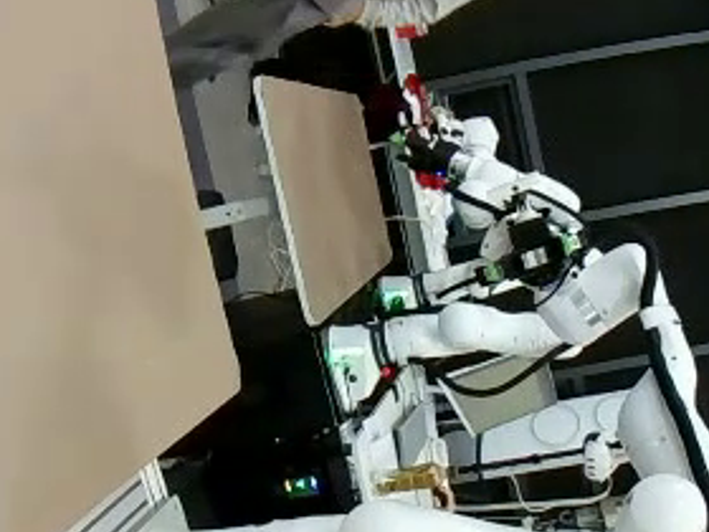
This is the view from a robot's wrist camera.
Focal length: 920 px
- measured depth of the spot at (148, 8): 1.221 meters
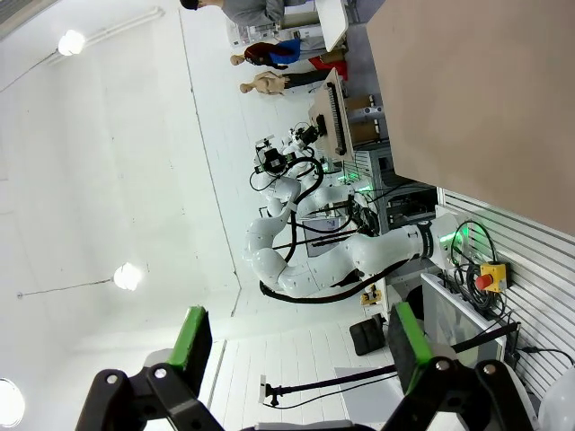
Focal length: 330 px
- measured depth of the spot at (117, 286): 5.324 meters
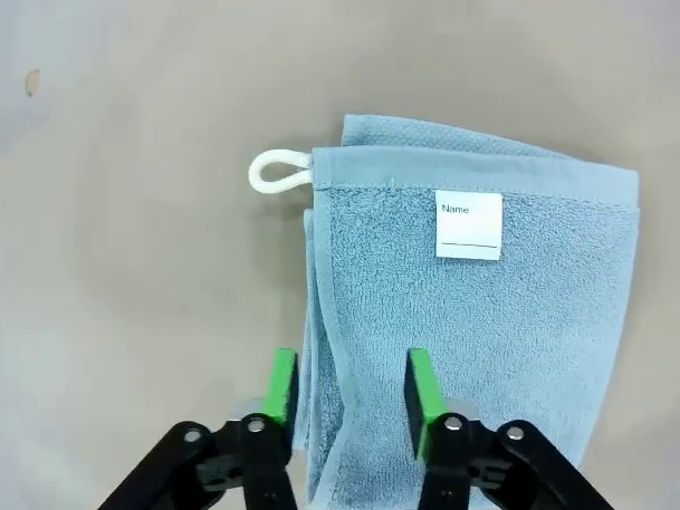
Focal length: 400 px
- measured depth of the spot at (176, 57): 0.189 meters
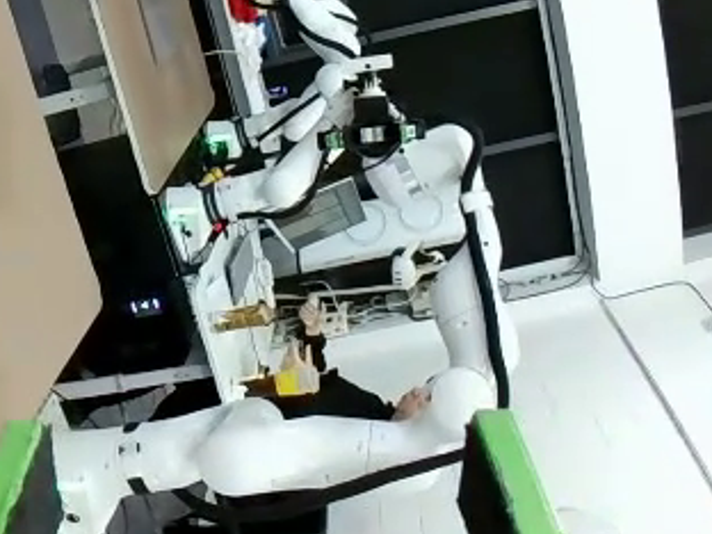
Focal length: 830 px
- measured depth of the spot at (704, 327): 4.628 meters
